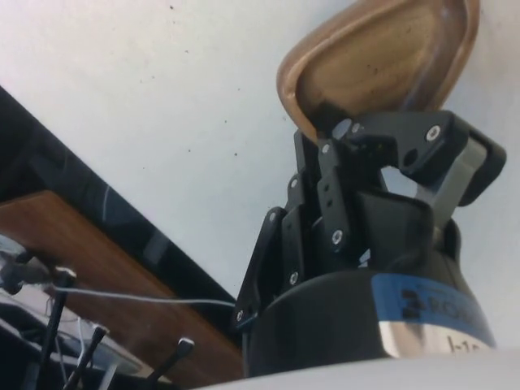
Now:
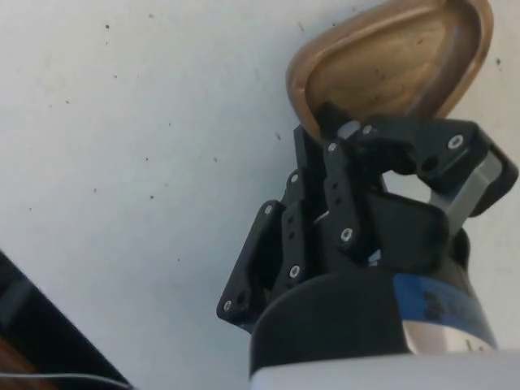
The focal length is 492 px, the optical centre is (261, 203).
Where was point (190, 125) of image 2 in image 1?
[248, 99]
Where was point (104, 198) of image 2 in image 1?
[192, 165]
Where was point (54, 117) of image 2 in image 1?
[139, 100]
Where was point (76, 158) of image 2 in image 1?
[163, 133]
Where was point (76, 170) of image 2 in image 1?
[165, 142]
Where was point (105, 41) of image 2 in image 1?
[164, 34]
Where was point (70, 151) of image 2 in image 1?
[157, 127]
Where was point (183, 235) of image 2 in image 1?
[261, 194]
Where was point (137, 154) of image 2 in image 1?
[210, 127]
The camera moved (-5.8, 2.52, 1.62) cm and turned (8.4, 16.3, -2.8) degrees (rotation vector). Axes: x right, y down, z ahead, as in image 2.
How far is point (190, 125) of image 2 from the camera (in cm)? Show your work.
Match in image 1: (248, 99)
Lens distortion: small
With the camera's turn undone = (248, 99) rotated by (-8.4, -16.3, 2.8) degrees = (108, 166)
Disparity in x = 108 - 190 = -82 px
Pixels from centre = 108 - 261 = -153 px
Depth = (focal length · move right - pixels from centre · move ahead) / disparity = (492 · (-5.8) - (-153) · 1.62) / (-82) = (-2853.6 - (-247.86)) / (-82) = -2605.74 / (-82) = 31.8 cm
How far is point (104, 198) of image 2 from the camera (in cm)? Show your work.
Match in image 1: (192, 165)
Lens distortion: small
With the camera's turn undone = (192, 165) rotated by (-8.4, -16.3, 2.8) degrees = (39, 230)
Disparity in x = 39 - 104 = -65 px
Pixels from centre = 39 - 261 = -222 px
Depth = (focal length · move right - pixels from centre · move ahead) / disparity = (492 · (-5.8) - (-222) · 1.62) / (-65) = (-2853.6 - (-359.64)) / (-65) = -2493.96 / (-65) = 38.4 cm
